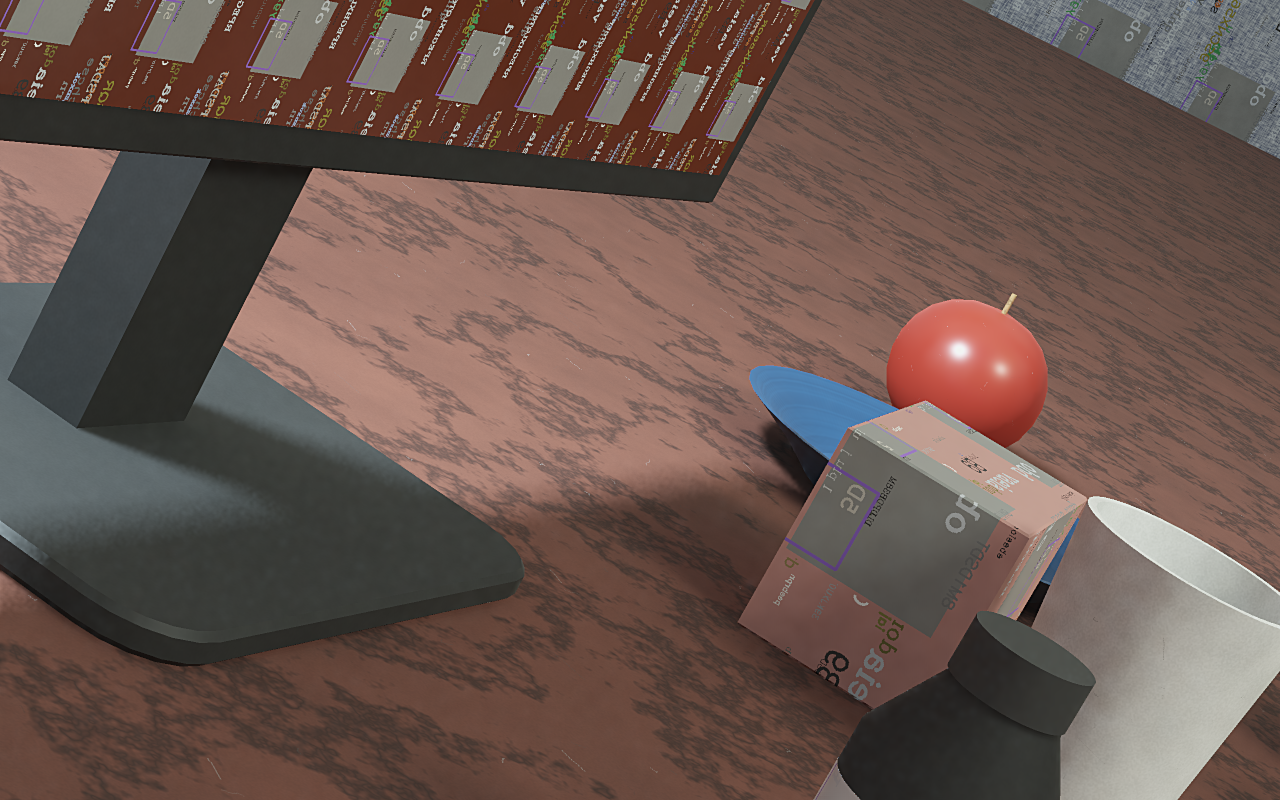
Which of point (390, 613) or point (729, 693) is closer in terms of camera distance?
point (390, 613)

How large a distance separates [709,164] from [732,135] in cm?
1.4

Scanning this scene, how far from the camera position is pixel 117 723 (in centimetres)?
65.5

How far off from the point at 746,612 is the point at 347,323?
0.648 ft

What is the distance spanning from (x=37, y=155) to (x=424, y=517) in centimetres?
27.6

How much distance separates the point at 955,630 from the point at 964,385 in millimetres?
422

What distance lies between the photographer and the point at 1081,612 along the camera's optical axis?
873mm

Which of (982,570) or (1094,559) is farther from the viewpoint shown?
(982,570)

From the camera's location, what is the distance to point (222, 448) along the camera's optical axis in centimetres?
83.2

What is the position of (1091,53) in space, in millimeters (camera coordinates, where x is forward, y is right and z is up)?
(5052, 770, 591)

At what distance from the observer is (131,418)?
81.0cm

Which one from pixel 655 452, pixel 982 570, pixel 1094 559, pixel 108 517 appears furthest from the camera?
pixel 655 452

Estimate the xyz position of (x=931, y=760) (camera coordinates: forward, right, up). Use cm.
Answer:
(63.9, 6.3, -7.8)

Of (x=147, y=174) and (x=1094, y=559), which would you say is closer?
(x=147, y=174)

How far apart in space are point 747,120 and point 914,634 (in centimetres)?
21.4

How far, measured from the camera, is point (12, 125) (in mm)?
664

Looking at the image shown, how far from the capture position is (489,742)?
2.486 ft

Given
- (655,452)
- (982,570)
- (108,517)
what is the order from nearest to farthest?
(108,517) < (982,570) < (655,452)

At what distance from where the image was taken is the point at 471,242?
1292 millimetres

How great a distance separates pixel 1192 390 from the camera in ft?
6.58

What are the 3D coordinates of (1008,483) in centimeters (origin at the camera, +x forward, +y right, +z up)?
(99.1, 12.3, -2.8)

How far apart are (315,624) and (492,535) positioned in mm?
140

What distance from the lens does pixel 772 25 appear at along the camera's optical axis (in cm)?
102.9
